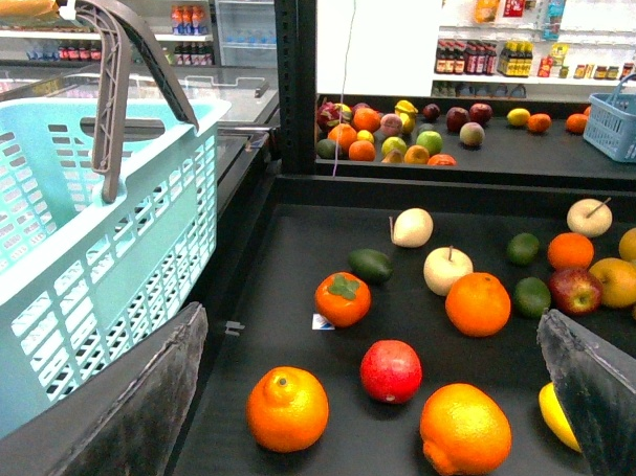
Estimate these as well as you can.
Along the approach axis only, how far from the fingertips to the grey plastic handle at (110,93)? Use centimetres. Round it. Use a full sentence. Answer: Depth-wise, along the approach, the grey plastic handle at (110,93) lies in front of the fingers by 21 centimetres.
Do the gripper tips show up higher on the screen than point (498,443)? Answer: Yes.
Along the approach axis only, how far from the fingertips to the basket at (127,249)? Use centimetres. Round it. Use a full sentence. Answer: Depth-wise, along the approach, the basket at (127,249) lies in front of the fingers by 21 centimetres.
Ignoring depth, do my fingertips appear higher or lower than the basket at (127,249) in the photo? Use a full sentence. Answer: The fingertips are lower in the photo.
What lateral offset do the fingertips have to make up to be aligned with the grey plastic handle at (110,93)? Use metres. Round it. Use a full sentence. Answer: Laterally, the grey plastic handle at (110,93) lies away from the gripper tips by 0.16 metres left.
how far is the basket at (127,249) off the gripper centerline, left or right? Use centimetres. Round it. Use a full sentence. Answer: Lining my fingers up with the basket at (127,249) takes a sideways move of 18 centimetres left.
